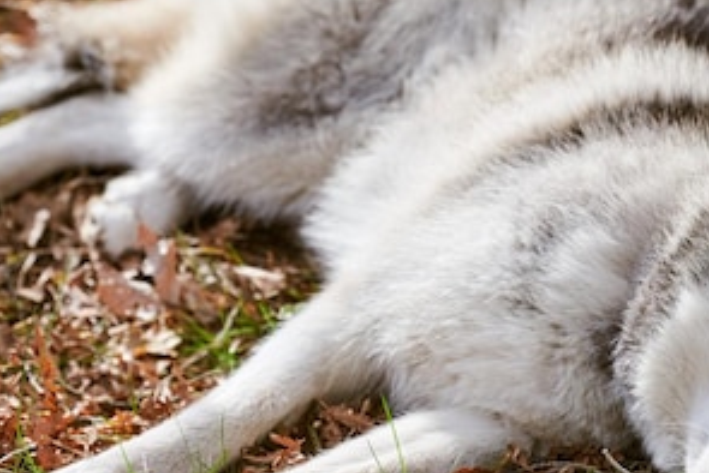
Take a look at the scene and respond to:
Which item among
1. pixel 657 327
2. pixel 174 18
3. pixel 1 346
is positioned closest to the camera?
pixel 657 327

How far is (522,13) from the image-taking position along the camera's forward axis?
496cm

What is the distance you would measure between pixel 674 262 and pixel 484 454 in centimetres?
71

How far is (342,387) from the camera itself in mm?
4303

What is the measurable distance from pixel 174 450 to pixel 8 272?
1.39 meters

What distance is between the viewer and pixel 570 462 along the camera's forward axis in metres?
4.01

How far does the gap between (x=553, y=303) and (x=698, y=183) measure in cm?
53

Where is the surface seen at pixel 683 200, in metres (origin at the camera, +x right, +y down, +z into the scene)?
(0.89, -0.10, 4.00)

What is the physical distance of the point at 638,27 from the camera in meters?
4.76

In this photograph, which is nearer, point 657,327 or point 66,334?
point 657,327

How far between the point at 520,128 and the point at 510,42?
531mm

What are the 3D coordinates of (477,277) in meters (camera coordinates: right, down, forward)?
(0.33, 0.11, 4.04)

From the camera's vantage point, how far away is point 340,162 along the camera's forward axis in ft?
16.5

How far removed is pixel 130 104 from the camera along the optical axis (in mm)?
5461

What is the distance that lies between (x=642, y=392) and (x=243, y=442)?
1.08 m

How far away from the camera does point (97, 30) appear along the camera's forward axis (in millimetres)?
5559

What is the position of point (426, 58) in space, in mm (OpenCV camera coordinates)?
(241, -594, 4996)

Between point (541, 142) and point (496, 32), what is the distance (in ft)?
2.41

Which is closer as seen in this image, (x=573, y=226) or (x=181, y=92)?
(x=573, y=226)

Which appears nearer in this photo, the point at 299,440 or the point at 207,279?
the point at 299,440

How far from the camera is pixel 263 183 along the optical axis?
16.9 feet

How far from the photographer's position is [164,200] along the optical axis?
5255mm

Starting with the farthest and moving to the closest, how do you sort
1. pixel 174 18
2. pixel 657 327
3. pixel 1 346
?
pixel 174 18 → pixel 1 346 → pixel 657 327
